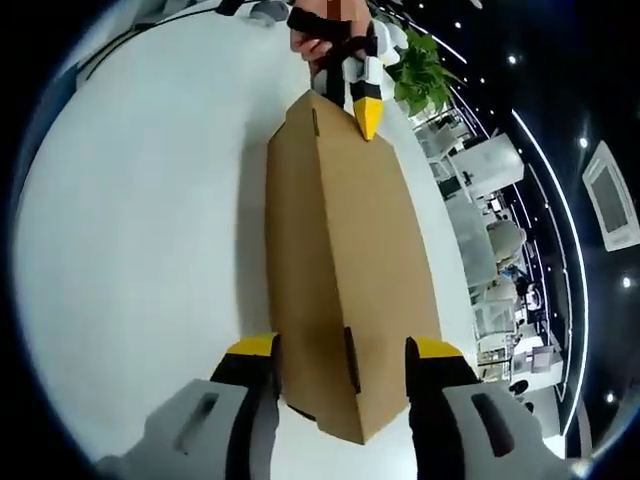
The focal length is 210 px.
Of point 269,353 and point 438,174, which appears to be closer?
point 269,353

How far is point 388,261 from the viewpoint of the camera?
0.157 meters

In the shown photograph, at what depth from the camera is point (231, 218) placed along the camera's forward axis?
0.180 m

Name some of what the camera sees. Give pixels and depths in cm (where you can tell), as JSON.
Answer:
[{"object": "green plant", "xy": [420, 65]}, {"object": "long brown cardboard shoe box", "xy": [340, 240], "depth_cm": 12.9}, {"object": "white table", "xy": [130, 240]}]

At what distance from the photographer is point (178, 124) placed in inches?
6.06

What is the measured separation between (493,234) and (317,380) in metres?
2.667

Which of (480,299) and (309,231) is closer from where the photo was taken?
(309,231)

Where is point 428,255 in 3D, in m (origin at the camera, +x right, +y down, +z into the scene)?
(0.243, 0.030, 0.504)

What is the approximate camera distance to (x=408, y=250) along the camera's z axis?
0.616 feet

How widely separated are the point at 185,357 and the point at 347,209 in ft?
0.547

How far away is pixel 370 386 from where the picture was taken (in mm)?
105

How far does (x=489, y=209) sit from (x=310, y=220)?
19.265ft

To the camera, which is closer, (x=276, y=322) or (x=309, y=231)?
(x=309, y=231)

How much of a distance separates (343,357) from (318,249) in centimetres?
6.6

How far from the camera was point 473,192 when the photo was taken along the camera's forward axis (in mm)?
4234

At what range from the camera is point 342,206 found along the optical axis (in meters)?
0.142

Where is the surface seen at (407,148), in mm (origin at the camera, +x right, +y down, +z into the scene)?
(296, -383, 750)

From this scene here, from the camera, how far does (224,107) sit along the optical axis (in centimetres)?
20.4
